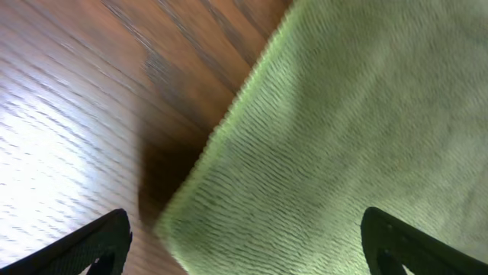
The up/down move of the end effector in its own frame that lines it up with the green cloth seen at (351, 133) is 0.9 inches up.
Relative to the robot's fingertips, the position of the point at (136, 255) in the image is lower.
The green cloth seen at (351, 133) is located 2.8 inches from the end effector's fingertips.
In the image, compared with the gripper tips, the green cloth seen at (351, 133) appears higher.
